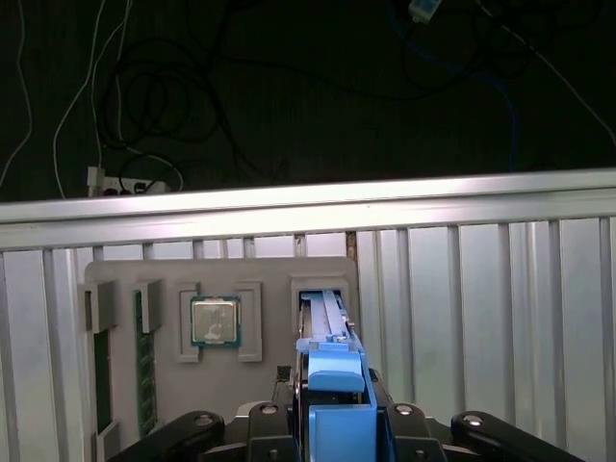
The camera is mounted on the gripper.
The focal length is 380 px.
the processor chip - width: 3 centimetres
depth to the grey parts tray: 29 centimetres
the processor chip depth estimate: 28 centimetres
